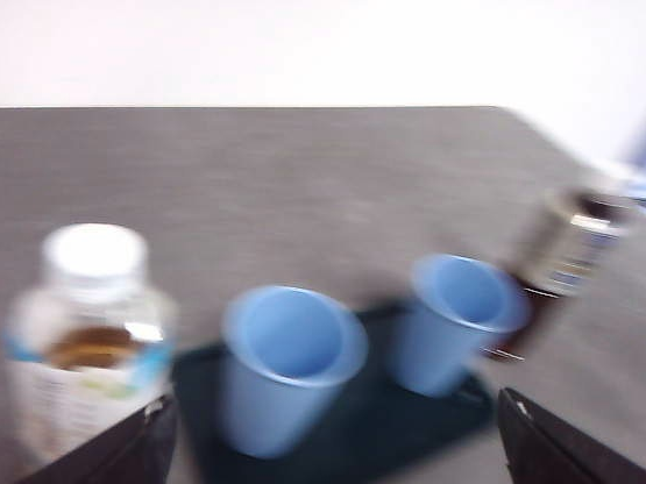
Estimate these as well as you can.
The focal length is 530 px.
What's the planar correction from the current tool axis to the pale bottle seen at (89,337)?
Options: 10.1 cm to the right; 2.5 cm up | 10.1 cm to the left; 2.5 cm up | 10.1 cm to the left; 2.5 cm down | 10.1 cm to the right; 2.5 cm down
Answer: 10.1 cm to the left; 2.5 cm down
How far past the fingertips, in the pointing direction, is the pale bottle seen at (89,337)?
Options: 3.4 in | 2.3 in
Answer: 3.4 in
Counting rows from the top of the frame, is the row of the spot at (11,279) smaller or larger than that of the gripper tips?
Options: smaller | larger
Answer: smaller
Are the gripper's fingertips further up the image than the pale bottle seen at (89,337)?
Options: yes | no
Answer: no
